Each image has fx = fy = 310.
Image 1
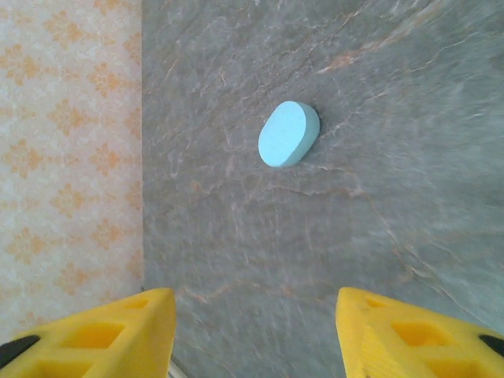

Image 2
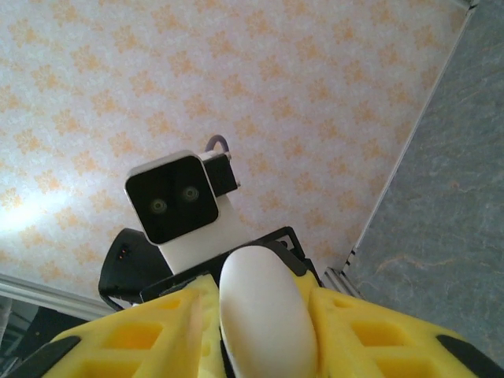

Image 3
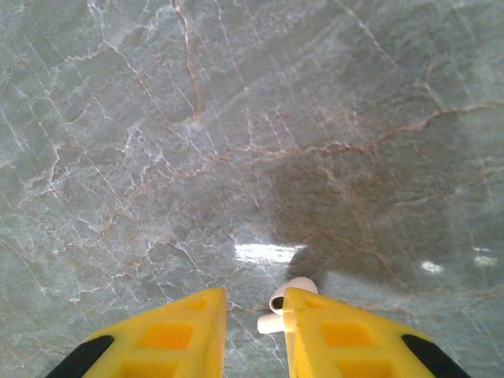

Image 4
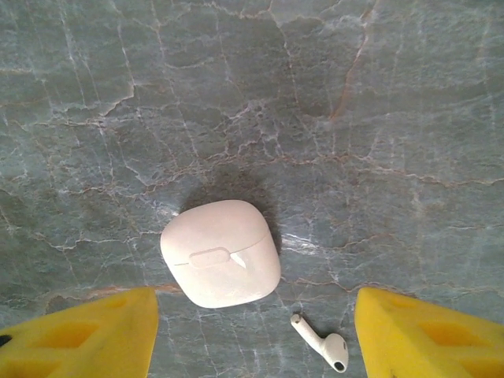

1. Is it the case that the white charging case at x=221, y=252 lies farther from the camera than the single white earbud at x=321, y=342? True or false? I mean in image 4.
False.
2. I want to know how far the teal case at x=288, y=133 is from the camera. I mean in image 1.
25.0 centimetres.
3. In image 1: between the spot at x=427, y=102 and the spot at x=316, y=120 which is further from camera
The spot at x=316, y=120.
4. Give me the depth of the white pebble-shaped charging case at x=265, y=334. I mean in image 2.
7.3 centimetres.
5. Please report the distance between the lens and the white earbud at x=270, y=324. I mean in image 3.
11.7 centimetres.
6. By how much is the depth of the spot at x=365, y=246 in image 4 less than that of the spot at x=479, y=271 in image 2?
29.0 centimetres.
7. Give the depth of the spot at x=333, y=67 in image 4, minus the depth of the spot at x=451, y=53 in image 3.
3.8 centimetres.
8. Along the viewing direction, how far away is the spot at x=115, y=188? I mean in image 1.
58.7 centimetres.
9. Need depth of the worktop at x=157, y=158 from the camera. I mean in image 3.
11.4 centimetres.
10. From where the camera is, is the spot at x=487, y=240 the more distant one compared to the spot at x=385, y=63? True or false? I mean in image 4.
True.
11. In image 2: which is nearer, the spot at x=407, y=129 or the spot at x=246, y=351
The spot at x=246, y=351.
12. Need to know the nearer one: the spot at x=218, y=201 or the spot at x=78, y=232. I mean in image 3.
The spot at x=218, y=201.
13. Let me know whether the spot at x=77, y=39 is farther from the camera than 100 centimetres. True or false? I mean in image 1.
False.
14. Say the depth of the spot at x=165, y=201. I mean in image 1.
46.8 centimetres.
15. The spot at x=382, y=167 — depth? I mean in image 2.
77.8 centimetres.
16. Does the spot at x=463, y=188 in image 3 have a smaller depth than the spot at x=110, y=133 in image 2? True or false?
True.
